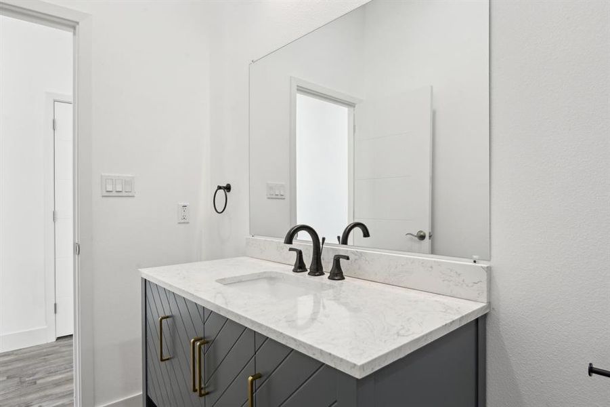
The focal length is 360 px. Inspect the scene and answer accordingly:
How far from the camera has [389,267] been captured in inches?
48.0

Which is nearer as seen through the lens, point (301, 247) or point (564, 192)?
point (564, 192)

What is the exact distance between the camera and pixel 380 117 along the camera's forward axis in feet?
4.28

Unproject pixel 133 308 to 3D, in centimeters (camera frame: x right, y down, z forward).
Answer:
(-91, 56, 192)

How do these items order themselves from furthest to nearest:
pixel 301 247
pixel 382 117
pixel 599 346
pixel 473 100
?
pixel 301 247 > pixel 382 117 > pixel 473 100 > pixel 599 346

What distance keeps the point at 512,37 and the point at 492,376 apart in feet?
3.03

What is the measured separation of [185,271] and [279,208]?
0.53 meters

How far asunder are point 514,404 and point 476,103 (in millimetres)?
832

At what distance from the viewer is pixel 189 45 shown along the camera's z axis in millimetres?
2129

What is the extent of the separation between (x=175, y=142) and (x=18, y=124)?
67.1 inches

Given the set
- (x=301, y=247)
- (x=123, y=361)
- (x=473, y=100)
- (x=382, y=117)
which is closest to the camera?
(x=473, y=100)

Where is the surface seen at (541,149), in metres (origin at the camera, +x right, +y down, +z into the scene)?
(0.60, -0.14, 0.91)

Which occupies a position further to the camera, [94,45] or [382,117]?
[94,45]

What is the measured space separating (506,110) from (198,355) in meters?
1.17

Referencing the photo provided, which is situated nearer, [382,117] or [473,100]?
[473,100]

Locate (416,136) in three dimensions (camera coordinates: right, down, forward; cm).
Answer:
(37, -23, 120)

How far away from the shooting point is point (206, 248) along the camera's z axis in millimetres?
2184

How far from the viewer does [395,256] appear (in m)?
1.21

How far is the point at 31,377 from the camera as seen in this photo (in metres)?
2.31

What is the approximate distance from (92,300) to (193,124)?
1091 millimetres

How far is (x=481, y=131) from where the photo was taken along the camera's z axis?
1033mm

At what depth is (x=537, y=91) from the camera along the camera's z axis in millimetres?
918

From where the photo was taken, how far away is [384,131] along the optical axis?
1303 mm
